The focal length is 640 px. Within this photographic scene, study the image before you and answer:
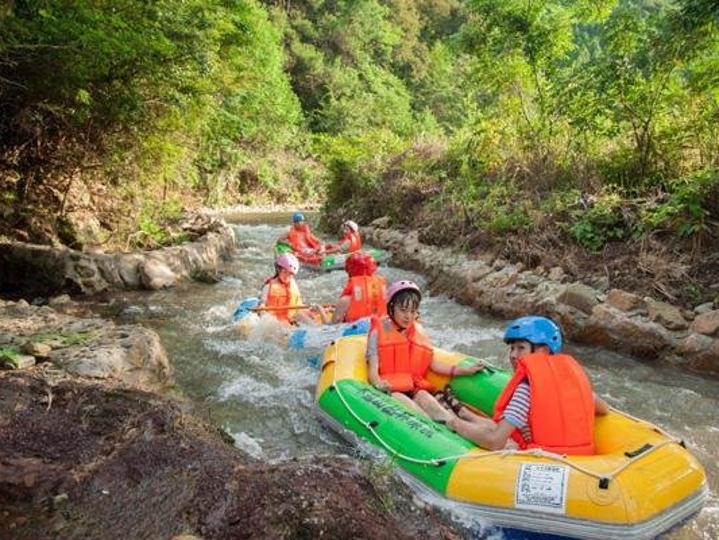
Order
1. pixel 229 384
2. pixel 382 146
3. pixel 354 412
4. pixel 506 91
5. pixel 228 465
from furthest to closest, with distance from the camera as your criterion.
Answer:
1. pixel 382 146
2. pixel 506 91
3. pixel 229 384
4. pixel 354 412
5. pixel 228 465

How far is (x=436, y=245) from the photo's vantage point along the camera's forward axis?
11271 millimetres

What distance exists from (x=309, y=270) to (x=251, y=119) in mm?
14123

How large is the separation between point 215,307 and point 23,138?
3.63 meters

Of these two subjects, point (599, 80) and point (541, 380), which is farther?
point (599, 80)

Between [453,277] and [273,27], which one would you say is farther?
[273,27]

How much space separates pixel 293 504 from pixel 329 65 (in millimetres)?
32178

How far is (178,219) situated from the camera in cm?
1311

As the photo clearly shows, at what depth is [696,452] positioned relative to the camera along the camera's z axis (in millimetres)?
4464

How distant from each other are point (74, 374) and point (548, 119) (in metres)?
8.68

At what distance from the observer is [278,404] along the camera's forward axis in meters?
5.37

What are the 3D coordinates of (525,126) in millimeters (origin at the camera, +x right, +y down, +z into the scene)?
(2885, -2497, 11032)

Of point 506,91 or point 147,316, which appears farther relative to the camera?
point 506,91

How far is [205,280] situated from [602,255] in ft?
20.3

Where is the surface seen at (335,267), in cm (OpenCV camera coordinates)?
(-44, -4, 1153)

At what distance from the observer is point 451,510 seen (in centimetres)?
341

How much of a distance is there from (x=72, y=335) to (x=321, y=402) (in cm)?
208

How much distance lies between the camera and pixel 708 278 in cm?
667

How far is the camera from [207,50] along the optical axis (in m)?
8.57

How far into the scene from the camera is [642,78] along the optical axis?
8130 mm

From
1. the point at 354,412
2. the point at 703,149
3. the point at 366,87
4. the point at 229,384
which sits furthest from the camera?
the point at 366,87

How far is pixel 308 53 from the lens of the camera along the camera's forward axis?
31.8m

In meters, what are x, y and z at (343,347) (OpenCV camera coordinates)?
(-0.14, 0.66, 5.42)
